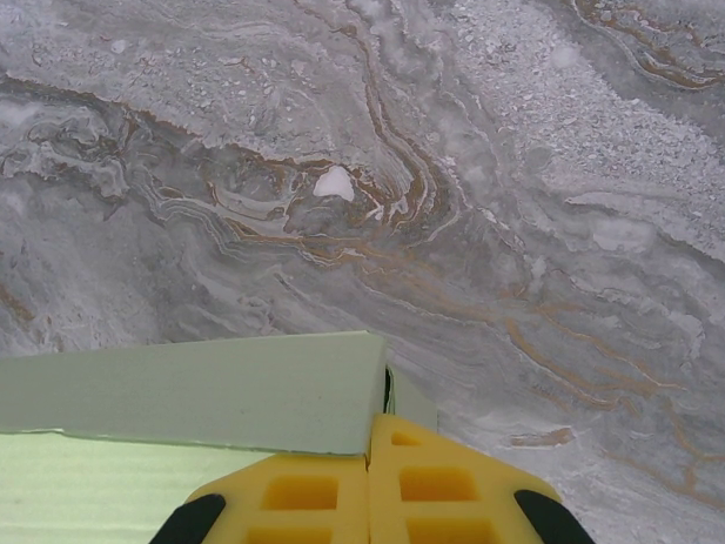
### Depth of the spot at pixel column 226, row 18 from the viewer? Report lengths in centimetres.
Around 27.3 centimetres.

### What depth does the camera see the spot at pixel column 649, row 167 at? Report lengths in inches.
That's 7.9 inches.

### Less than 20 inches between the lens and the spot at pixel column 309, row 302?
yes

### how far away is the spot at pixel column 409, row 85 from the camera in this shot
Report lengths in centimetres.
That's 23.5 centimetres.

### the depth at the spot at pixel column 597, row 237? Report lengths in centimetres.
Roughly 19.8 centimetres.

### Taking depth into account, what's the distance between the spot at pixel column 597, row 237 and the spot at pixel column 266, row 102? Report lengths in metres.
Estimated: 0.182 metres.

